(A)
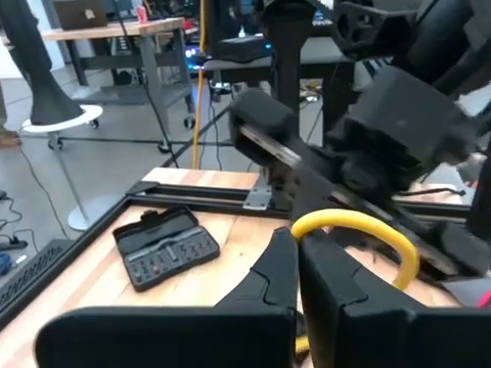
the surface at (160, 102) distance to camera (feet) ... 9.2
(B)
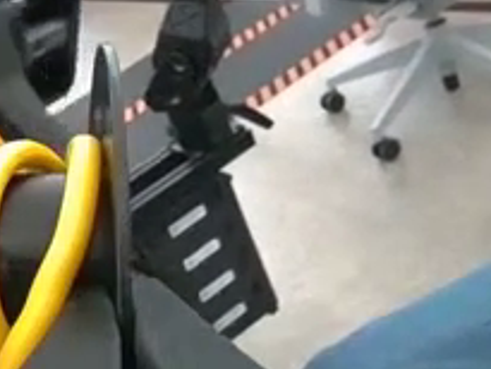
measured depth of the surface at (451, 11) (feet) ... 9.0
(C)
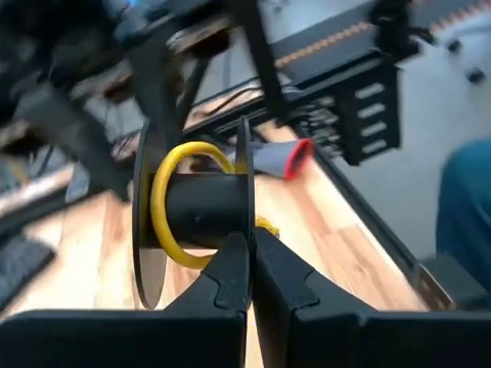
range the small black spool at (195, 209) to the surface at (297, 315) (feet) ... 0.2
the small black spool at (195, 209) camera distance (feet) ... 0.4
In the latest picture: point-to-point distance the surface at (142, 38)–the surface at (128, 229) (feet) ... 1.3
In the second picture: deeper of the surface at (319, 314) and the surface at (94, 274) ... surface at (319, 314)
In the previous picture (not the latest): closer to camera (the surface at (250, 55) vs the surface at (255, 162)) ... surface at (255, 162)
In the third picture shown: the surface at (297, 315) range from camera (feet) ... 0.2
